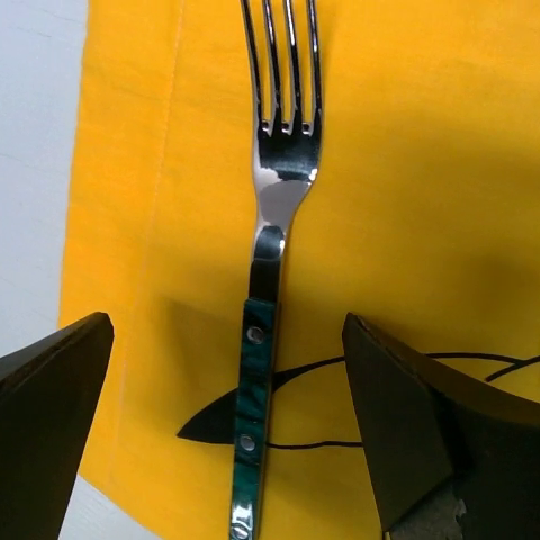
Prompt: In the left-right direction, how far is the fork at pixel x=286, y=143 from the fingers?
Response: 1.9 centimetres right.

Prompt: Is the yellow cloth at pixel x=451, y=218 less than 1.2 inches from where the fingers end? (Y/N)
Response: N.

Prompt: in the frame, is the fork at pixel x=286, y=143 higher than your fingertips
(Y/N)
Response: Y.

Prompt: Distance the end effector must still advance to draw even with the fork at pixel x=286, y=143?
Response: 4.2 centimetres.

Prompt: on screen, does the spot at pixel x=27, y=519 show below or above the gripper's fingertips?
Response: Below.

